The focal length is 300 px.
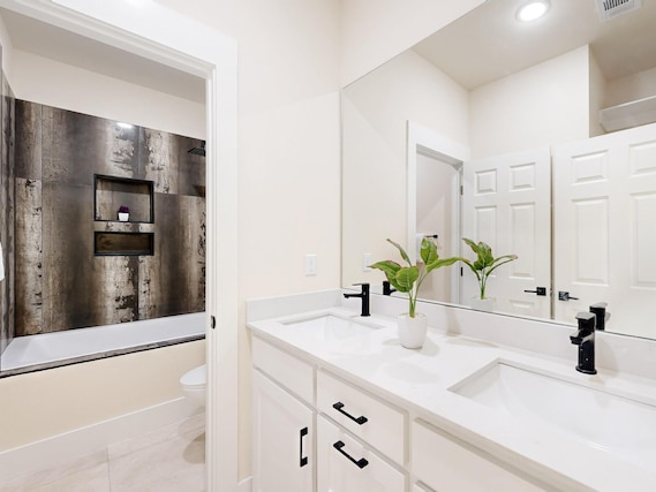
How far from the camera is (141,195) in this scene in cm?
283

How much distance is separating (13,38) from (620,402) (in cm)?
375

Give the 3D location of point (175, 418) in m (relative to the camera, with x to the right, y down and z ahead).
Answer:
(-1.06, 1.21, 2.13)

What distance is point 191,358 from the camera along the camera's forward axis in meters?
2.27

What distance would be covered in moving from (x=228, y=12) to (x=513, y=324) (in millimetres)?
1788

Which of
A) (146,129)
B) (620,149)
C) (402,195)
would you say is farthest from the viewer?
(146,129)

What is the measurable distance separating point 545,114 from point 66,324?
334 cm

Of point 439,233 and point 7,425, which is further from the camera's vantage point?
point 7,425

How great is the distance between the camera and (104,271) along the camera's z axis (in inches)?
102

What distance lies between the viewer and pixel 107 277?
262cm

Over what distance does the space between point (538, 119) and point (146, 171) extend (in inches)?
118

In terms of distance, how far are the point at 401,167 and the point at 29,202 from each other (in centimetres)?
272

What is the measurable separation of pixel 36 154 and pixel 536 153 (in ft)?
10.6

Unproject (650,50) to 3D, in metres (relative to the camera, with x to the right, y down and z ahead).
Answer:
(0.94, -0.57, 0.85)

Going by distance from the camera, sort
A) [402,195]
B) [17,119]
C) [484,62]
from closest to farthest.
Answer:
[484,62], [402,195], [17,119]

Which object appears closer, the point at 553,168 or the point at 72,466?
the point at 553,168

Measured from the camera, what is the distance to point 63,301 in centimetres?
243

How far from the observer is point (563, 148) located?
991 mm

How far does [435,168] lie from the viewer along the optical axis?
4.57 ft

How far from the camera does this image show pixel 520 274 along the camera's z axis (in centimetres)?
110

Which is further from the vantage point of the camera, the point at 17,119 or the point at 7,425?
the point at 17,119

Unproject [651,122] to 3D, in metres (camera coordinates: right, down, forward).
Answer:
(0.92, -0.35, 0.82)

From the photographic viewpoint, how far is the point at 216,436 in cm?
134
